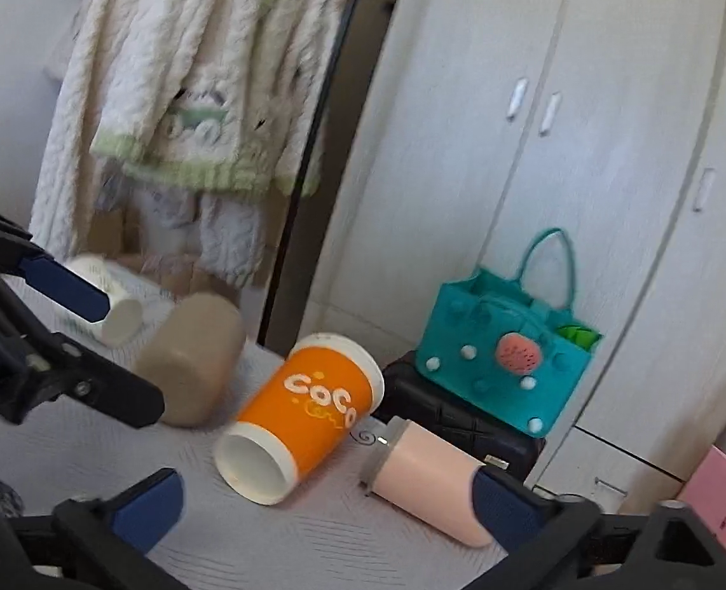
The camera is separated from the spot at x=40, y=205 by 88.0 centimetres.
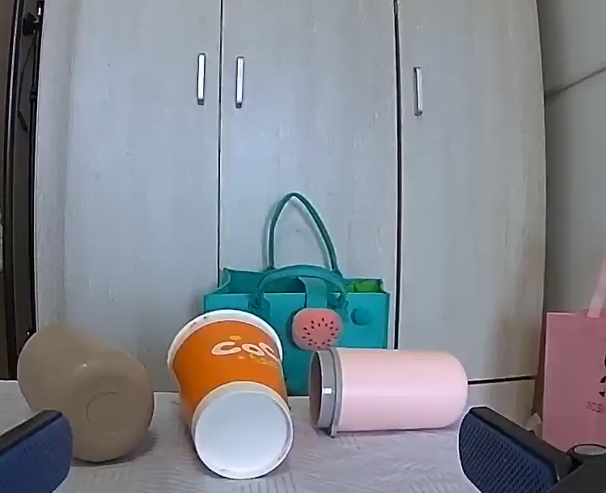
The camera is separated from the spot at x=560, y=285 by 120.8 centimetres.
